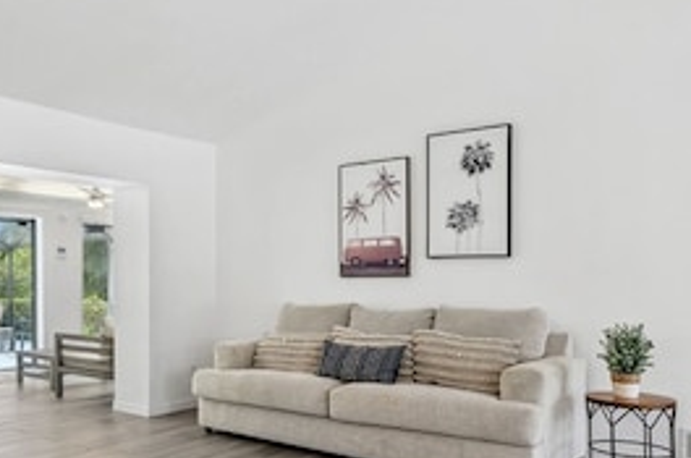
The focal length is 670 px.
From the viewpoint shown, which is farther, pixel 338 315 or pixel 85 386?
pixel 85 386

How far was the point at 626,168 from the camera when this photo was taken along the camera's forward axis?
4.49 metres

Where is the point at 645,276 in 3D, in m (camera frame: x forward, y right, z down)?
(4.39, 1.75, 0.31)

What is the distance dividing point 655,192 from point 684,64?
2.45 feet

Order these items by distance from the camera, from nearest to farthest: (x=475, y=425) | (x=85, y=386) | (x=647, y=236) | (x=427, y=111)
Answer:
(x=475, y=425) → (x=647, y=236) → (x=427, y=111) → (x=85, y=386)

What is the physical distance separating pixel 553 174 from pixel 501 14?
1155 millimetres

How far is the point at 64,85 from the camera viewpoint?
4571mm

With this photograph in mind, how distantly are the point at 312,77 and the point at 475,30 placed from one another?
128cm

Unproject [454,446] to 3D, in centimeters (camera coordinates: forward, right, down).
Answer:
(382, 58, 124)

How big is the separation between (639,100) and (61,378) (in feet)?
18.3

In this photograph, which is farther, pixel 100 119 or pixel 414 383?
pixel 100 119

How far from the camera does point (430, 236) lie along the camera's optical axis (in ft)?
16.8

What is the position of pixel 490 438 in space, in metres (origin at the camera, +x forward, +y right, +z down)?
(3.68, 0.74, 1.14)

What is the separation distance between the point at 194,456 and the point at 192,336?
73.0 inches

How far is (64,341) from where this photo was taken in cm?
651

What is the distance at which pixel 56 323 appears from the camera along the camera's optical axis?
870 cm

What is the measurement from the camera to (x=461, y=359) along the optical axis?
14.0 ft

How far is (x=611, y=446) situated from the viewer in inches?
163

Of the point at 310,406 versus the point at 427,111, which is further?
the point at 427,111

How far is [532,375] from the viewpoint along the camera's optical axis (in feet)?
12.4

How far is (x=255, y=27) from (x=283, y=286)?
2.22 meters

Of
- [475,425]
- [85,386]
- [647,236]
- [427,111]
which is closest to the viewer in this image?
[475,425]

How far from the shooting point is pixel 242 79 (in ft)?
17.3
